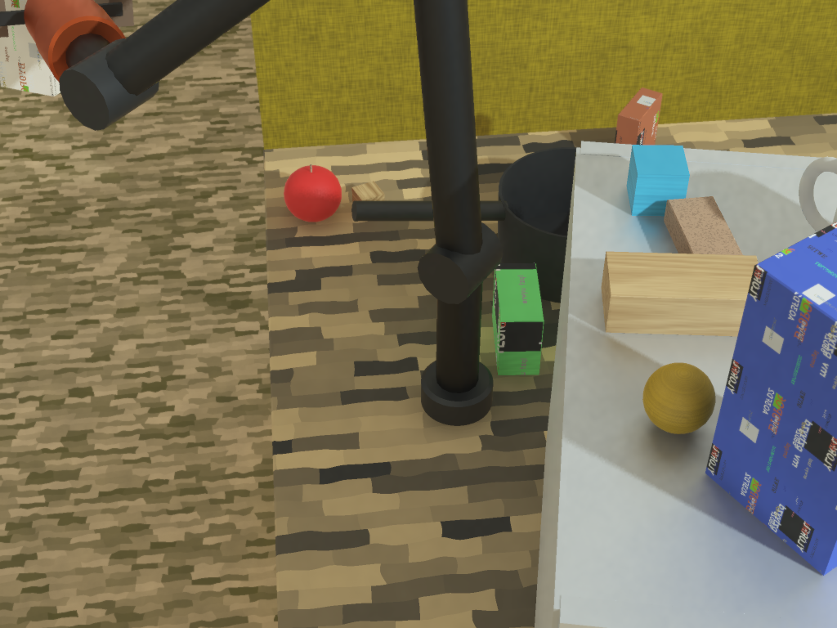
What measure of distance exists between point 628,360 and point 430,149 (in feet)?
1.072

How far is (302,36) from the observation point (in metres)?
1.808

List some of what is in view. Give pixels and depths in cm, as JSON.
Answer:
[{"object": "ball", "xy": [678, 398], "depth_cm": 71.7}, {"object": "box", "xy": [699, 227], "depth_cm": 86.2}]

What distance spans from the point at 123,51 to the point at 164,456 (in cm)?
112.6

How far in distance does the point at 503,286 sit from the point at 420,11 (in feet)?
1.260

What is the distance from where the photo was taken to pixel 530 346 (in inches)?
49.43

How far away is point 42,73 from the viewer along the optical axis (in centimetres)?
127.3

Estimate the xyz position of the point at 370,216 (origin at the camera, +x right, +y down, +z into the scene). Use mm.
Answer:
(-51, -103, 1301)

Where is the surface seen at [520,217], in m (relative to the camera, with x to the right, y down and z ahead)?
(0.121, -0.115, 1.464)

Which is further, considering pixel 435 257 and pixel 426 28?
pixel 435 257

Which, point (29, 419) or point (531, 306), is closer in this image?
point (531, 306)

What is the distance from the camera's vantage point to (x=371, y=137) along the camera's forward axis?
1.940m

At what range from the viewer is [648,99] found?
1.516 m

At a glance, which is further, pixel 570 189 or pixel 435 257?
pixel 570 189

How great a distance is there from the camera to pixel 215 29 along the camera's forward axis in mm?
970

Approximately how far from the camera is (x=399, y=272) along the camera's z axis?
140.7cm

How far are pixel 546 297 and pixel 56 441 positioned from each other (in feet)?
3.363

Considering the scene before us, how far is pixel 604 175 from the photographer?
3.096 feet
